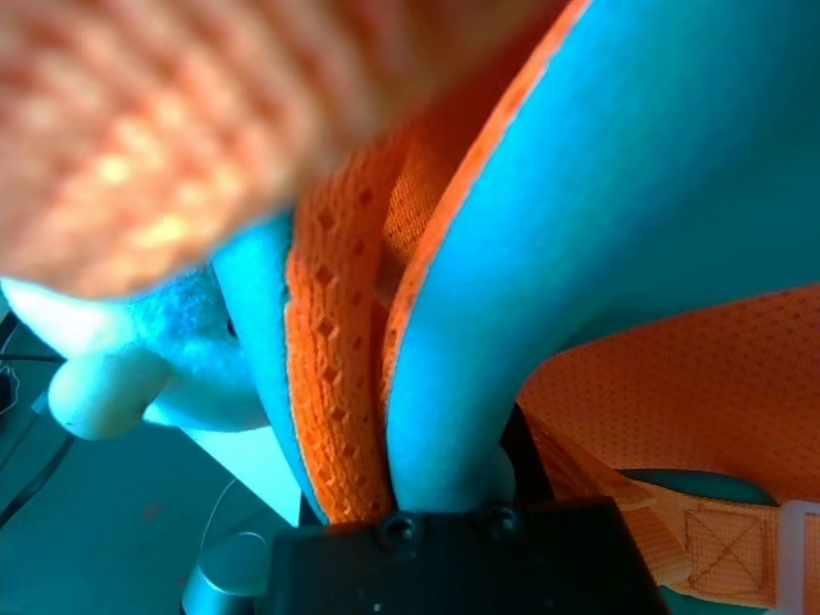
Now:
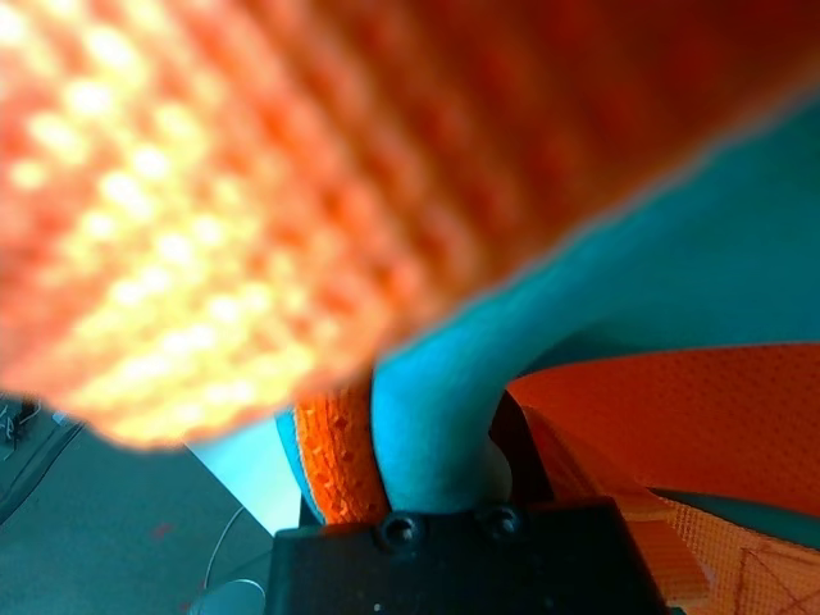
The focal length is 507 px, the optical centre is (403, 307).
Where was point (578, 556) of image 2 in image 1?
on the gripper
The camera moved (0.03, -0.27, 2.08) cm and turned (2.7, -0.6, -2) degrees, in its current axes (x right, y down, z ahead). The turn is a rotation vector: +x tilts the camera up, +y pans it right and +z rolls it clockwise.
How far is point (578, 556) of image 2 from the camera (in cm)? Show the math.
Same point in image 1: it moves with the camera, so can't triangulate
Estimated depth: about 6.8 cm
